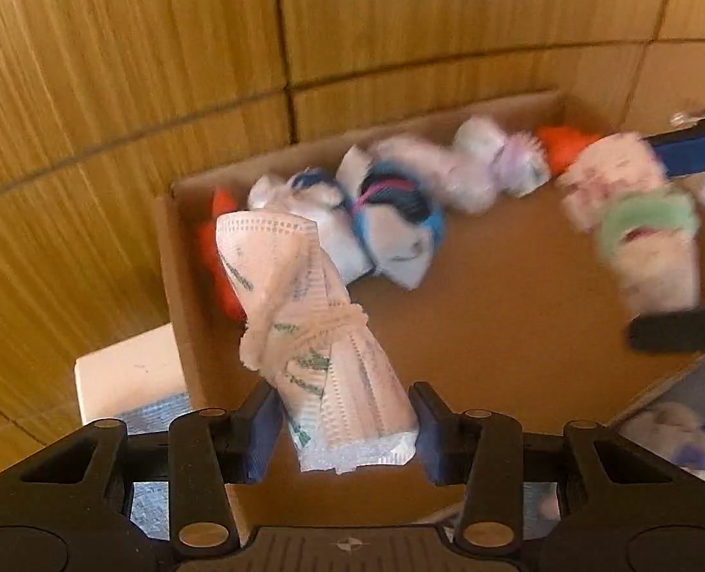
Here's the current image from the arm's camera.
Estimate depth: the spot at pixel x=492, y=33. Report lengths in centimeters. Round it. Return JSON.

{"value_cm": 29}

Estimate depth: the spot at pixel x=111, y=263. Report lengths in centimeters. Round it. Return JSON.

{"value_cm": 32}

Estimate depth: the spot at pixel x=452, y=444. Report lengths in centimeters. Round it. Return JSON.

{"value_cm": 10}

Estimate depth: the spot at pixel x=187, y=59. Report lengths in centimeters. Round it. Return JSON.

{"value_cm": 23}

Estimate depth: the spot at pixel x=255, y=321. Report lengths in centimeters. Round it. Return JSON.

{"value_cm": 14}

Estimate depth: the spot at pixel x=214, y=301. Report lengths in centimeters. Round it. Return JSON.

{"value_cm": 27}

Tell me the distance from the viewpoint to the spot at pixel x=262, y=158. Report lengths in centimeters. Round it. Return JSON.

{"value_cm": 30}

